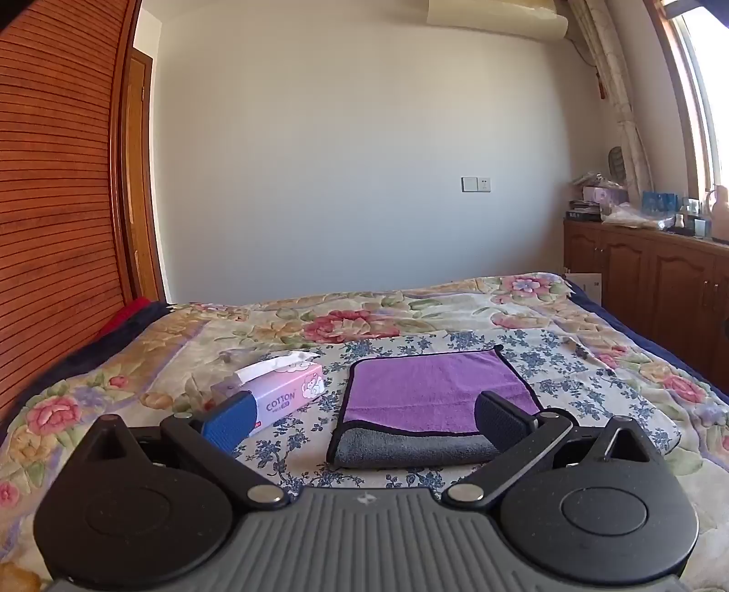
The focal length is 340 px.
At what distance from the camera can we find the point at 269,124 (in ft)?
5.29

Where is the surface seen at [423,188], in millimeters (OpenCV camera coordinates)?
(297, -689, 1735)

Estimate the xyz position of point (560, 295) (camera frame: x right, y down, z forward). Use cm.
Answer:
(63.4, -6.5, 99.4)

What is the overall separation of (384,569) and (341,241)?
1.84 m

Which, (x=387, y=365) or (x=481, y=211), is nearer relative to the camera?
(x=387, y=365)

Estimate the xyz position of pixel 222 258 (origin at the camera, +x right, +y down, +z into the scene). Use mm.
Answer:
(-850, -332, 1833)

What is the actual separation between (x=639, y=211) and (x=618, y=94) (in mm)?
681

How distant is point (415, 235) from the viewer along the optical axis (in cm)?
181.2

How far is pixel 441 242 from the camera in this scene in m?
1.82

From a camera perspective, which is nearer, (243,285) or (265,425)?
(265,425)

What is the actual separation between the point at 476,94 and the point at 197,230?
179.9 cm

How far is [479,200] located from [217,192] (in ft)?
4.87

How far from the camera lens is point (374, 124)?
5.352 ft

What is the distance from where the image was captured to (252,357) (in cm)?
72.9

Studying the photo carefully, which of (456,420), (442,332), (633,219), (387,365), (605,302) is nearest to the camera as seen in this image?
(456,420)

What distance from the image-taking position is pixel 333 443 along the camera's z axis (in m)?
0.35

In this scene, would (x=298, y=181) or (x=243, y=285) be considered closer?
(x=298, y=181)

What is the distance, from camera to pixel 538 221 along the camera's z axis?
1.77m

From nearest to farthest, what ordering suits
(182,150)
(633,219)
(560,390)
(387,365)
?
(560,390)
(387,365)
(633,219)
(182,150)

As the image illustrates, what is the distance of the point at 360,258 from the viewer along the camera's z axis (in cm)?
184.8

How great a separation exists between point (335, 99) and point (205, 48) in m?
0.97

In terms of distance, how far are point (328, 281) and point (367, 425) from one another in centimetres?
155.3

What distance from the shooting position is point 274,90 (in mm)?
1551
